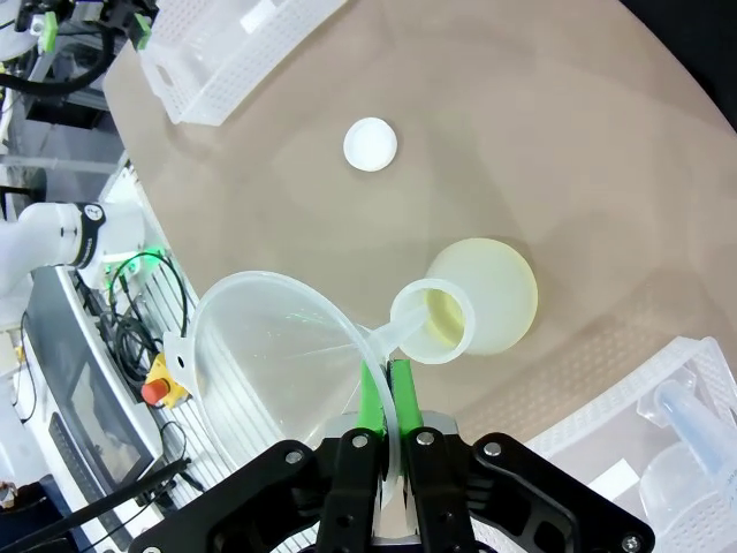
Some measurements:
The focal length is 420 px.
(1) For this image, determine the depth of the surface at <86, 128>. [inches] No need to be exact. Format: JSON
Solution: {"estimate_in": 77}
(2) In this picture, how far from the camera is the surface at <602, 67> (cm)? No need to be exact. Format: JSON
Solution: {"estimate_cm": 31}
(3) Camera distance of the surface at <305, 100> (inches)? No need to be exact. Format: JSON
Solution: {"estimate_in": 17}
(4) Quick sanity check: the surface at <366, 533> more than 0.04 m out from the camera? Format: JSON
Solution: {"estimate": true}
